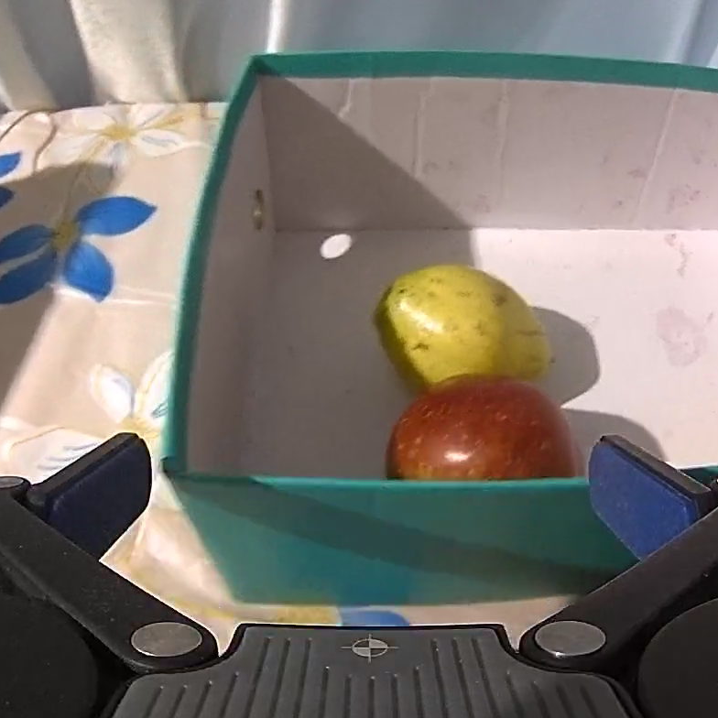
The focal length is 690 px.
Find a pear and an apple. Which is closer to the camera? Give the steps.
Pear: pixel (444, 320), depth: about 25.7 cm
Apple: pixel (474, 429), depth: about 20.7 cm
Compare the depths: 20.7 < 25.7
Answer: apple
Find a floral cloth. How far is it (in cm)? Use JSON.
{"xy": [27, 342], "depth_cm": 31.5}
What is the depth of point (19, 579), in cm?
7.0
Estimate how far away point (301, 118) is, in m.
0.316
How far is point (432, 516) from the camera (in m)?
0.166
